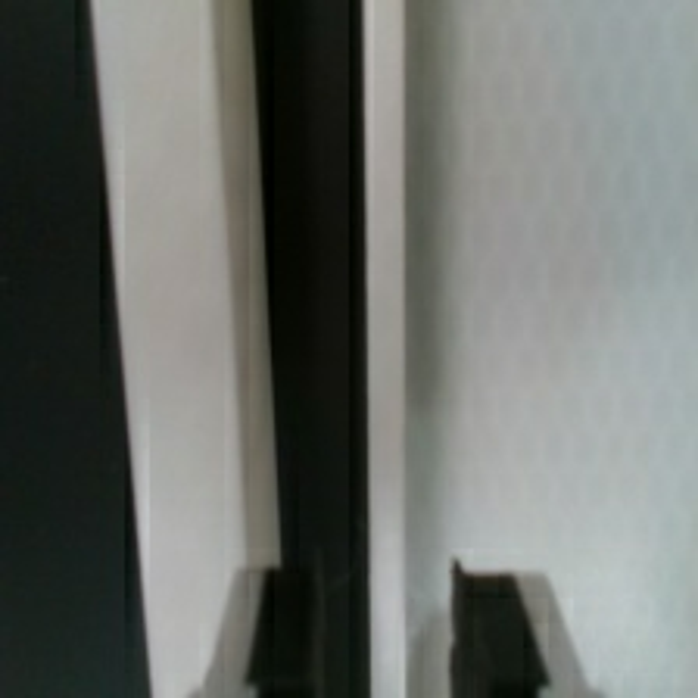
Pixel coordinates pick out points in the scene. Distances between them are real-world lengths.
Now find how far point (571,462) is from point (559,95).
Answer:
I get 0.047 m.
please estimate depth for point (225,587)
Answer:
That's 0.090 m.
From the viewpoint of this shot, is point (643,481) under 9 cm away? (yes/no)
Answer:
No.
